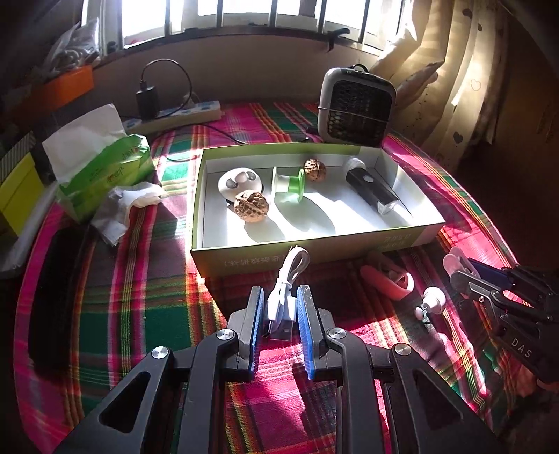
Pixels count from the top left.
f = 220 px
Q: the spot at pixel (125, 173) vs the spot at pixel (130, 202), which is further away
A: The spot at pixel (125, 173)
Q: Let me know the depth of the spot at pixel (253, 108).
A: Roughly 0.428m
Q: what is distance of the spot at pixel (416, 106) to the camera
A: Roughly 0.551m
Q: What's the camera depth reading for the spot at pixel (332, 256)?
A: Roughly 0.167m
